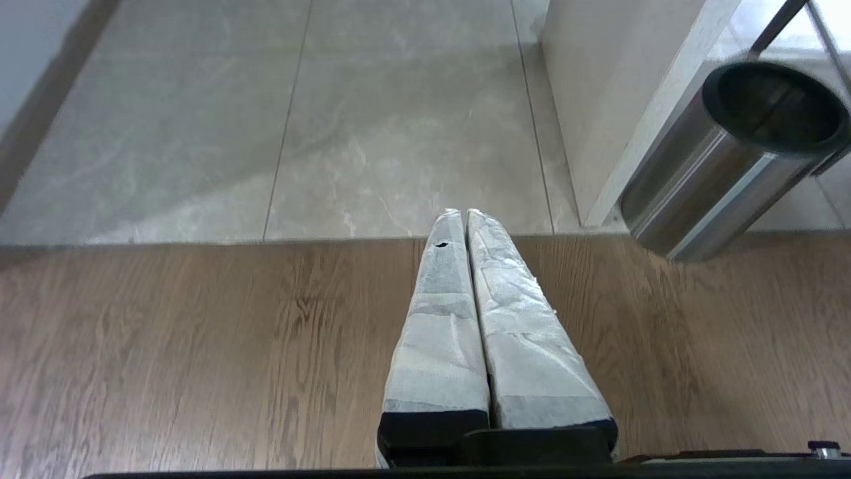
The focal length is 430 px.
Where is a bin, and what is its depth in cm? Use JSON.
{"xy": [760, 125], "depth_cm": 74.3}
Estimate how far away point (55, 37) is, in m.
1.122
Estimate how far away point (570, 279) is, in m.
0.857
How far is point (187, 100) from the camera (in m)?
1.118
